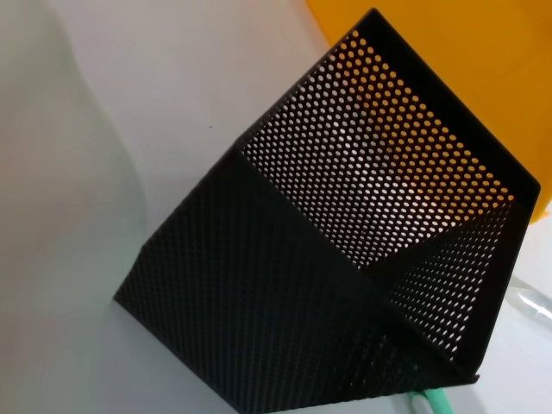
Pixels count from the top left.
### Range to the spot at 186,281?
15.0 cm

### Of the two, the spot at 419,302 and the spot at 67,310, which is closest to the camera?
the spot at 419,302

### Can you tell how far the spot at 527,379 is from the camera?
27.6 cm

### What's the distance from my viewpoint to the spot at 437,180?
17.0 cm

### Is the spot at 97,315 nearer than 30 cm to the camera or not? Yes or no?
yes

